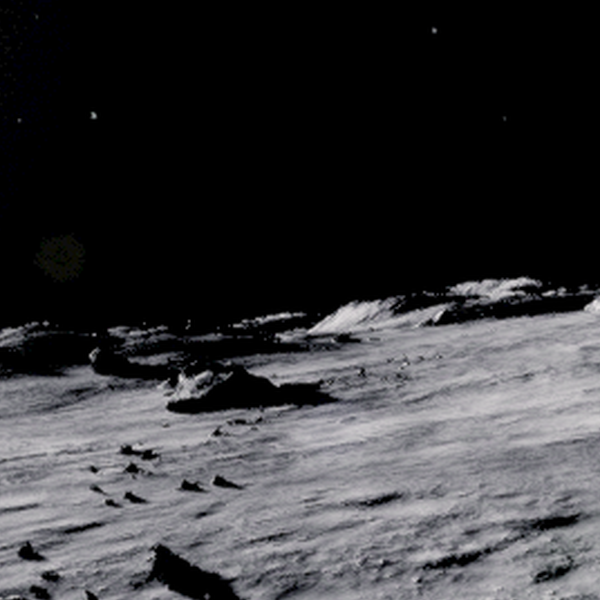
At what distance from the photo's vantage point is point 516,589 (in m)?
8.47

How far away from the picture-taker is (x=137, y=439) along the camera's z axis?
85.0 ft

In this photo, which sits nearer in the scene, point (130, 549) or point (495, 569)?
point (495, 569)

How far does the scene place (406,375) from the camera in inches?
1635

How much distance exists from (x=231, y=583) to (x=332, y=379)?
116 feet

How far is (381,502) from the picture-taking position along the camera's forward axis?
13.1 metres

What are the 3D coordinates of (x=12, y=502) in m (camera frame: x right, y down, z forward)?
(-6.72, 4.78, 15.54)

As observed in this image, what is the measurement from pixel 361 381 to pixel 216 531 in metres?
29.3

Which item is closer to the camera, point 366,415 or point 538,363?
point 366,415

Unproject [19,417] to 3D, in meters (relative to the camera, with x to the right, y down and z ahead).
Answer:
(-17.88, 7.63, 42.62)

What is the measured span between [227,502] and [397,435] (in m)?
7.97

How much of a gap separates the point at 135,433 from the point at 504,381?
52.7 feet

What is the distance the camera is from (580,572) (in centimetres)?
894

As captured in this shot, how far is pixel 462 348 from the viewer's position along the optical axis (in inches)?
2282

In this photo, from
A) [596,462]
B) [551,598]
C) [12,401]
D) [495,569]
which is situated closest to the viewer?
[551,598]

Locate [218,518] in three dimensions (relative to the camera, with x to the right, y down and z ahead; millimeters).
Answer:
(-1558, 4042, 12797)

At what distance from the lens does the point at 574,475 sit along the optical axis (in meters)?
14.0

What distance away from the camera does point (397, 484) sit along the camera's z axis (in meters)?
14.4

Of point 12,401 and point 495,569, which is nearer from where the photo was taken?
point 495,569

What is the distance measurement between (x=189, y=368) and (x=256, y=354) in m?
36.4

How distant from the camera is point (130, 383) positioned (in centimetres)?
5897

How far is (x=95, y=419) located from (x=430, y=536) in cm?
3015

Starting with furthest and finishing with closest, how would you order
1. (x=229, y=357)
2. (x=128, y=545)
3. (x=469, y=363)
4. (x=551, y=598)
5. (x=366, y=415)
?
(x=229, y=357) → (x=469, y=363) → (x=366, y=415) → (x=128, y=545) → (x=551, y=598)
